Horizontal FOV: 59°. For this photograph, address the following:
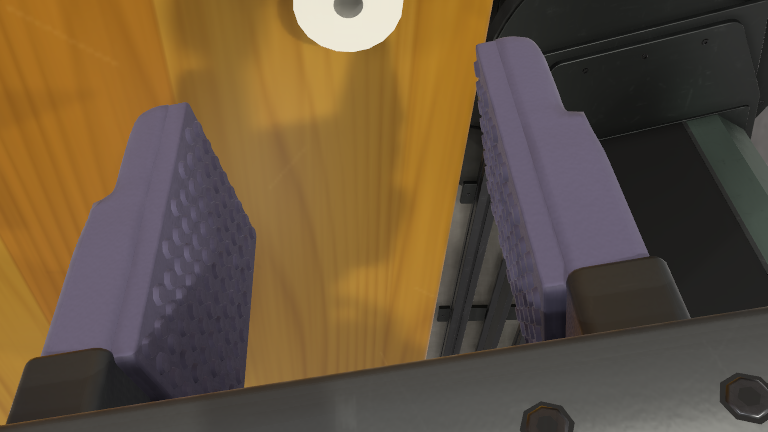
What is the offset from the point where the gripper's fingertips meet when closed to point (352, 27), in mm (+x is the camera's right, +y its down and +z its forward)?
(-2, -35, 39)

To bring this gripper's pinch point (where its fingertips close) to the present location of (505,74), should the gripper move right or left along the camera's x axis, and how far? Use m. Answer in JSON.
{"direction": "right", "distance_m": 0.025}

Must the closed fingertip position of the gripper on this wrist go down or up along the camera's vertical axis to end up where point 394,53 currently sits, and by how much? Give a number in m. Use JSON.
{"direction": "up", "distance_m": 0.045}

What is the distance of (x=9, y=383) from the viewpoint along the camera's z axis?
1.276 feet

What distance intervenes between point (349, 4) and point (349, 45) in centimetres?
1.0

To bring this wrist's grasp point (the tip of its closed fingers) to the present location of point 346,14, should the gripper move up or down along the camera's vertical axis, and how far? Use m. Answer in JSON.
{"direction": "up", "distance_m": 0.038}

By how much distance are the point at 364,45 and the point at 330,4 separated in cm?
1.4

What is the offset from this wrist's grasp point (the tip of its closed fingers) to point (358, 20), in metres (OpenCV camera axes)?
(0.000, -0.036, 0.037)

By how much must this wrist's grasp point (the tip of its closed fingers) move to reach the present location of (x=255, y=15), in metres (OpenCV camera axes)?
(-0.037, -0.055, 0.095)

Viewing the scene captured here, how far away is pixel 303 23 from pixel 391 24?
0.072 feet

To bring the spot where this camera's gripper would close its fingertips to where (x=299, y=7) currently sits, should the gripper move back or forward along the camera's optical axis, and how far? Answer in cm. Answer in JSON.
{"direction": "forward", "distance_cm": 3.4}

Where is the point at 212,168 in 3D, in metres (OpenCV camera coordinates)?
(-0.031, -0.009, 0.123)

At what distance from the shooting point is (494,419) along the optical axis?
0.206 ft

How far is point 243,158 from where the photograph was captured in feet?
0.895

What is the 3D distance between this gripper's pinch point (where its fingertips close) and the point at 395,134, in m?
0.140

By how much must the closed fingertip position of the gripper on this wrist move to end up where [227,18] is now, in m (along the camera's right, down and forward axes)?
(-0.046, -0.054, 0.096)

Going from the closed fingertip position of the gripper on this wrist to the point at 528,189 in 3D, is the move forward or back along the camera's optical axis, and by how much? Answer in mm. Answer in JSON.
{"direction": "back", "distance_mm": 40}

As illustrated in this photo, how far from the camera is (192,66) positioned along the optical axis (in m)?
0.239

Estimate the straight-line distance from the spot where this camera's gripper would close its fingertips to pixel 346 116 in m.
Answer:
0.133

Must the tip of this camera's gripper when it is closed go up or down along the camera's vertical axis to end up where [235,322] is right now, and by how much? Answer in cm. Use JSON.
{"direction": "down", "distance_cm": 3.2}
